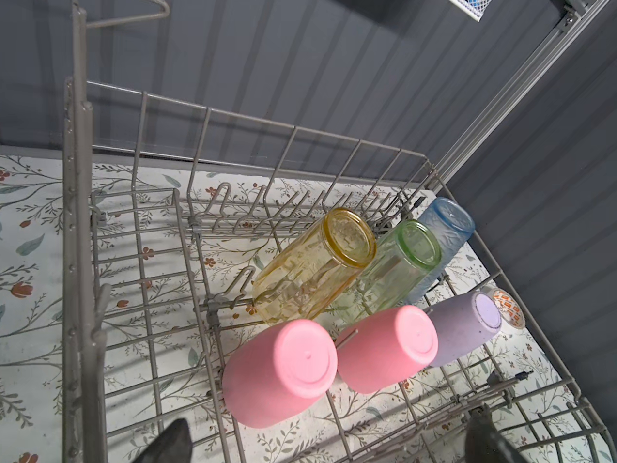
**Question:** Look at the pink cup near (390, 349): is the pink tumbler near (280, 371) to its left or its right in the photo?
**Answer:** left

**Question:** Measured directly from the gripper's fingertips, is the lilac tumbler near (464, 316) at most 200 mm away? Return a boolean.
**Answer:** False

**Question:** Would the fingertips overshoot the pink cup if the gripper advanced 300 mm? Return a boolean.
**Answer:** True

